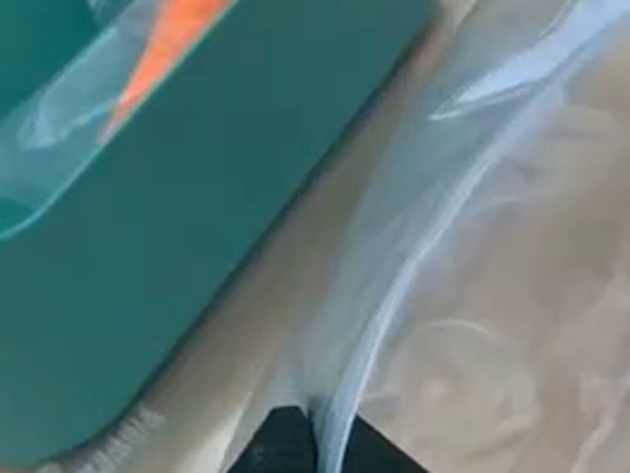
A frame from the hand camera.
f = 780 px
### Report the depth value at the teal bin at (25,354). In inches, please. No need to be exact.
~7 inches

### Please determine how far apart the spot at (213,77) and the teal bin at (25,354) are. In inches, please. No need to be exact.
~3 inches

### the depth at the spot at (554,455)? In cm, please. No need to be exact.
~17 centimeters

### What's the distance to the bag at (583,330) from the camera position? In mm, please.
~195 millimeters

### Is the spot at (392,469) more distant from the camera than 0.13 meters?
no

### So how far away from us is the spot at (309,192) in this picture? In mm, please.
~259 millimeters

